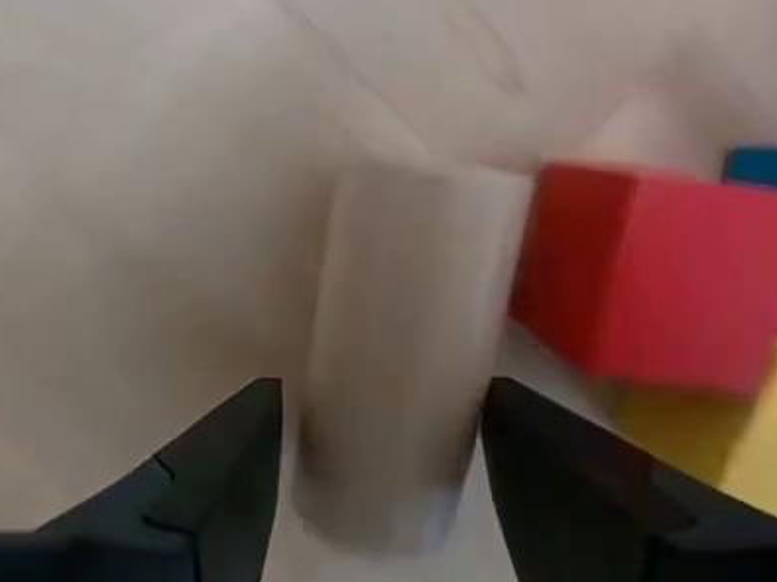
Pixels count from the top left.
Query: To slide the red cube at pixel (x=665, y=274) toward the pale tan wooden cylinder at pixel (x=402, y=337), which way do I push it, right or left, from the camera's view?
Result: left
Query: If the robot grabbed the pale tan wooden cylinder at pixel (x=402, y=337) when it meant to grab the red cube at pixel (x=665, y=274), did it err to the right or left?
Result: left
